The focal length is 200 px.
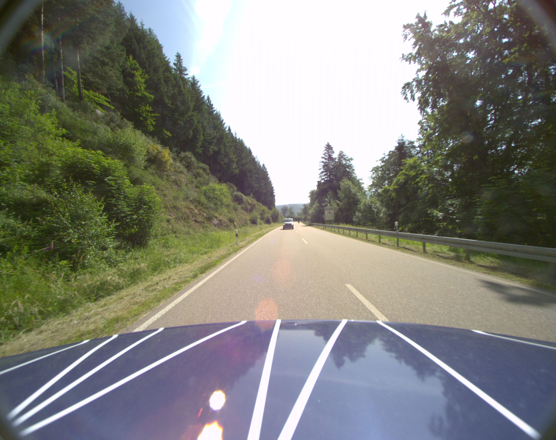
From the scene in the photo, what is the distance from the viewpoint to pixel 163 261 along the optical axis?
7.61 metres

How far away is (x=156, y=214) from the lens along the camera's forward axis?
916 centimetres

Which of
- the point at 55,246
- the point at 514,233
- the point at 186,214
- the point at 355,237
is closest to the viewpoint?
the point at 55,246

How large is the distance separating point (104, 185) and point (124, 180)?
789mm

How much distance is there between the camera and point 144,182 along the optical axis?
14.0 m

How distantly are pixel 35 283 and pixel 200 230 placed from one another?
44.9 ft

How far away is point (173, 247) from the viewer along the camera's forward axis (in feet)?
34.2

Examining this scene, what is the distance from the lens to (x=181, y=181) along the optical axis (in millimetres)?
25998

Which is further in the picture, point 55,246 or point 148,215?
point 148,215

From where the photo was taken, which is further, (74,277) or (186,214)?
(186,214)

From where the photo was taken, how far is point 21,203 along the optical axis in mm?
6658

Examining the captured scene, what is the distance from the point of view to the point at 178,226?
44.4 ft

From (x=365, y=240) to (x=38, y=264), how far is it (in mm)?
15561

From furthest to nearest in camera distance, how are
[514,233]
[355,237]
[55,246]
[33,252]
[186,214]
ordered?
[186,214] → [355,237] → [514,233] → [55,246] → [33,252]

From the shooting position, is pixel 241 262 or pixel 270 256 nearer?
pixel 241 262

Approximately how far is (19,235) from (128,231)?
302 centimetres

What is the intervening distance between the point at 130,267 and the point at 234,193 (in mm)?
50001

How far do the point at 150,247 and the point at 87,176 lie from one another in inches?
141

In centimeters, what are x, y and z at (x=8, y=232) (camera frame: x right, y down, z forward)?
(-746, 29, 537)

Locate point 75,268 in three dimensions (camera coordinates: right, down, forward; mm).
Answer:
(-5878, 1332, 5635)

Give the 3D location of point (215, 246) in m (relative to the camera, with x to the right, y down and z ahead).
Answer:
(-4.34, 1.64, 13.40)

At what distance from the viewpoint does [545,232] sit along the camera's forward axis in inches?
286

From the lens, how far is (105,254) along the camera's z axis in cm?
697
